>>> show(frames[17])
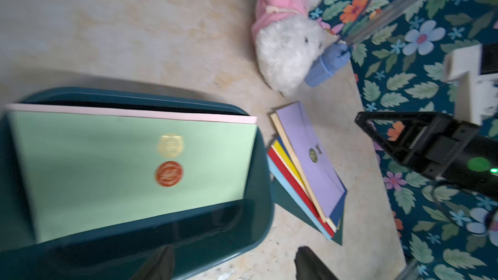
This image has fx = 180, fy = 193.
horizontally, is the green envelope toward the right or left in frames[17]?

Left.

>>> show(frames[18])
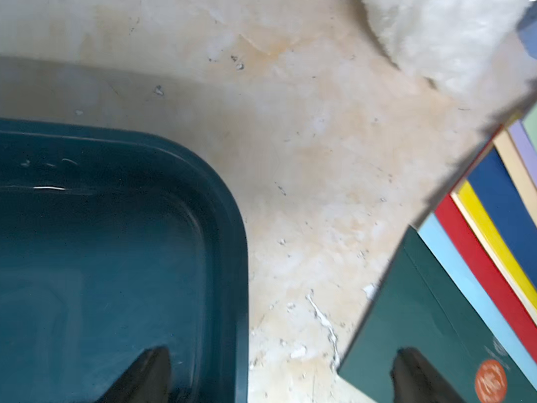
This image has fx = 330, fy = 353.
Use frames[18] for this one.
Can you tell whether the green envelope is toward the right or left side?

Right.

